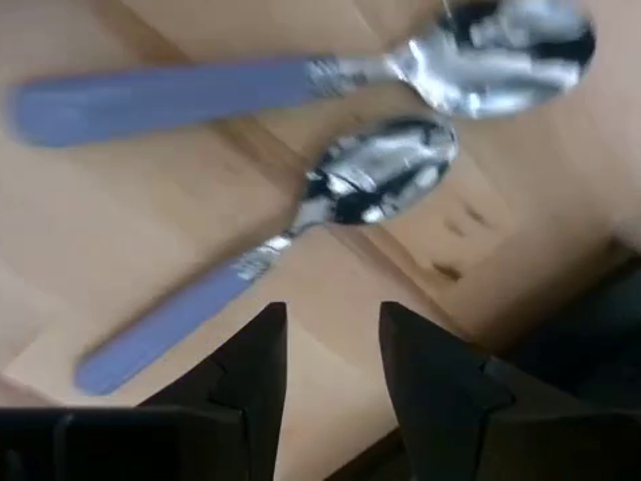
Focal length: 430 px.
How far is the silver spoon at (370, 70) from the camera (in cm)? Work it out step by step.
Physical size ≈ 17.1 cm
Edge pixels: (13, 106), (593, 48)
Apparent size = √((593 - 13)² + (106 - 48)²) = 583 px
Distance = focal length · physical size / apparent size = 430 · 17.1 / 583 = 12.6 cm
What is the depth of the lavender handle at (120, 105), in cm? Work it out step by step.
Physical size ≈ 8.4 cm
Edge pixels: (14, 117), (311, 84)
Apparent size = √((311 - 14)² + (117 - 84)²) = 299 px
Distance = focal length · physical size / apparent size = 430 · 8.4 / 299 = 12.1 cm
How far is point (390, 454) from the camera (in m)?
0.216
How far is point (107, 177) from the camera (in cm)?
13.4
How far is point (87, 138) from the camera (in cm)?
12.3
